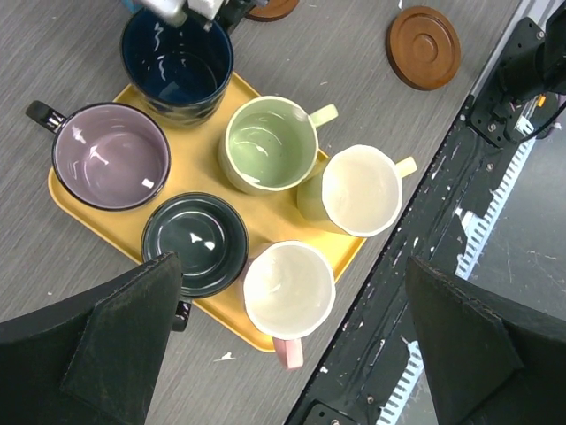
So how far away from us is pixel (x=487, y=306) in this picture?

Estimated at 0.088 m.

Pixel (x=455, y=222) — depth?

About 0.505 m from the camera.

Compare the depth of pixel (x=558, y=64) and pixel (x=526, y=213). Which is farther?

Pixel (x=526, y=213), by depth.

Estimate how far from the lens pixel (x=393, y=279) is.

That's 0.481 m.

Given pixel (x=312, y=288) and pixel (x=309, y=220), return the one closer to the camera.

Pixel (x=312, y=288) sits closer.

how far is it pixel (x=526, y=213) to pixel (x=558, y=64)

The distance is about 0.211 m.

